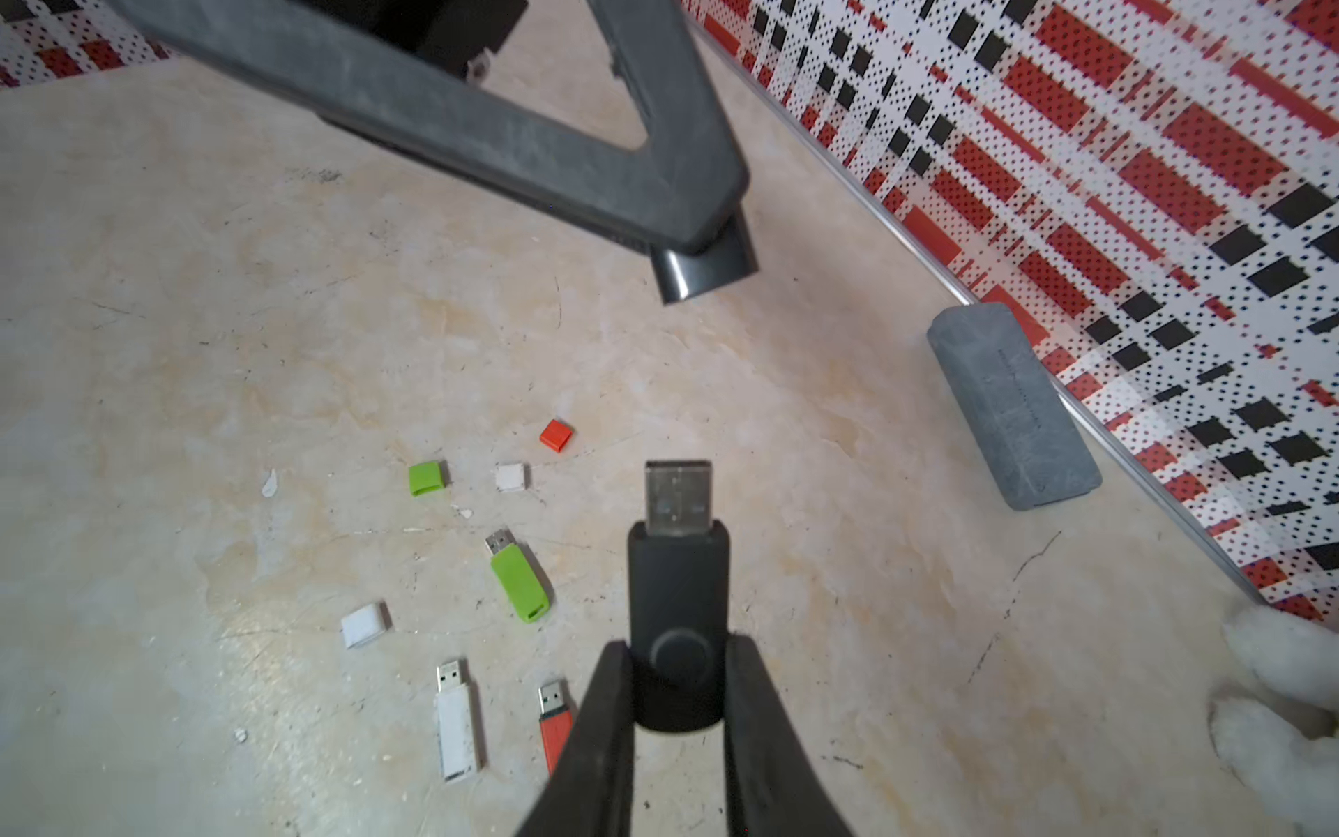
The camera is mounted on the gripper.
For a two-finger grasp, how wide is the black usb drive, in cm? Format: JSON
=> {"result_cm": 1.8}
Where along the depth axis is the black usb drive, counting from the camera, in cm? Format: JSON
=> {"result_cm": 8.6}
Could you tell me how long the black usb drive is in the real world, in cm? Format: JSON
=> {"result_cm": 5.0}
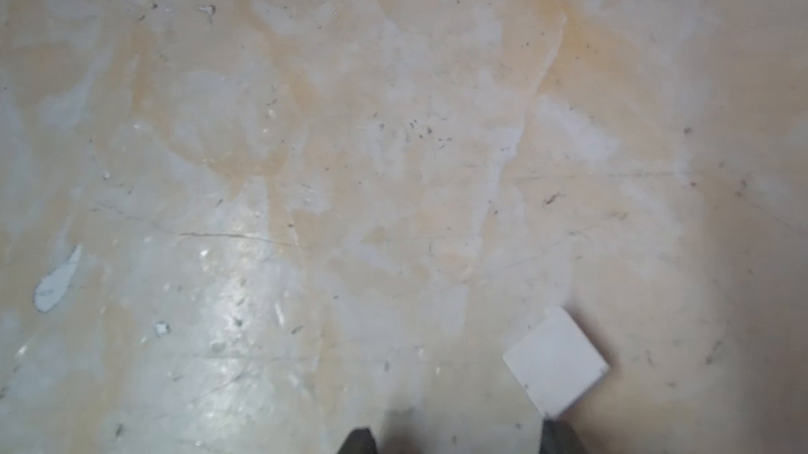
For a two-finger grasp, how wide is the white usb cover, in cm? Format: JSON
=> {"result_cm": 1.8}
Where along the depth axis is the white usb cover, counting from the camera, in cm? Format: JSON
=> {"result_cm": 10.5}
